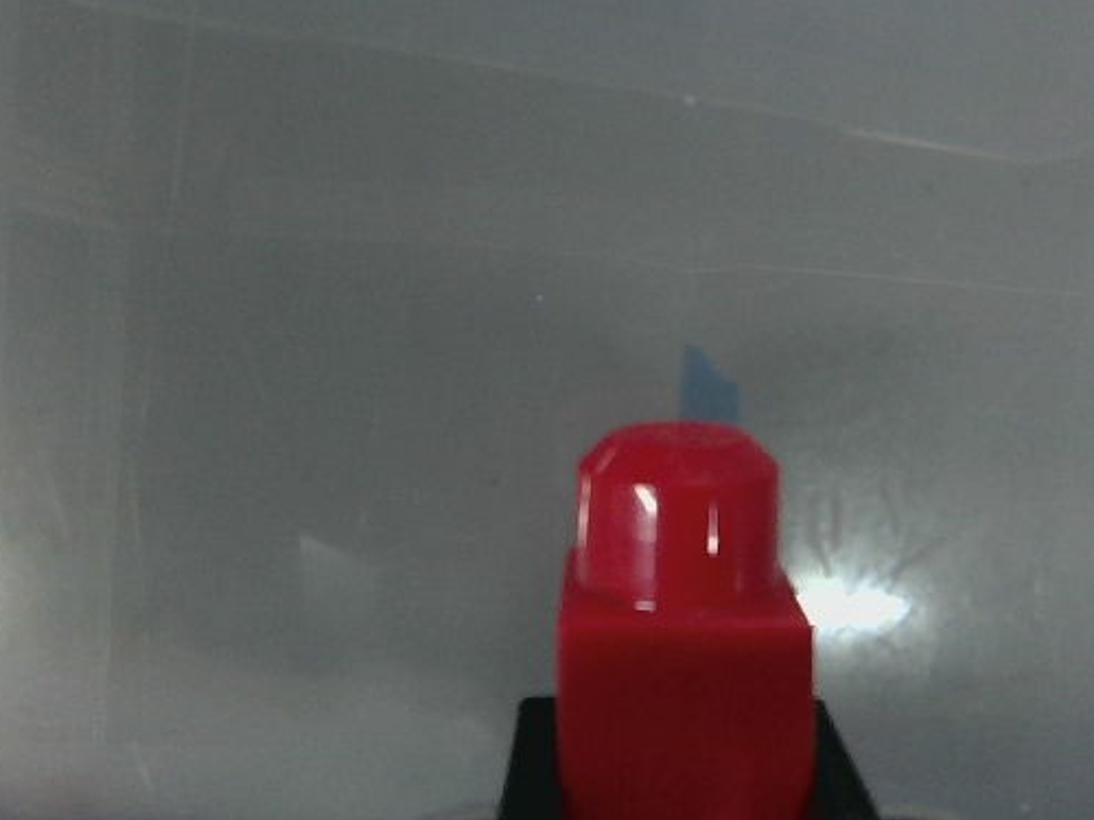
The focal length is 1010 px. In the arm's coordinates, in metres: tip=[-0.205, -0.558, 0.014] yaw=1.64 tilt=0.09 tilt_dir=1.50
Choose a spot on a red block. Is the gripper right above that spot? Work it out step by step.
Red block: at (683, 670)
Where the gripper would land: (681, 750)
Gap right in the picture ≈ -0.005 m
Gap up in the picture ≈ 0.025 m
Picture right, in the arm's axes = (cos(yaw), sin(yaw)) = (cos(1.64), sin(1.64)) = (-0.069, 0.998)
Picture up, in the arm's axes = (-sin(yaw), cos(yaw)) = (-0.998, -0.069)
Move = gap right · picture right + gap up · picture up = -0.005 · (-0.069, 0.998) + 0.025 · (-0.998, -0.069) = (-0.025, -0.007) m
Goal = tip + move = (-0.205, -0.558) + (-0.025, -0.007) = (-0.230, -0.565) m
Length of the move = √((-0.025)² + (-0.007)²) = 0.026 m
Lined up (within 0.02 m)? 0.026 ≥ 0.02, so no
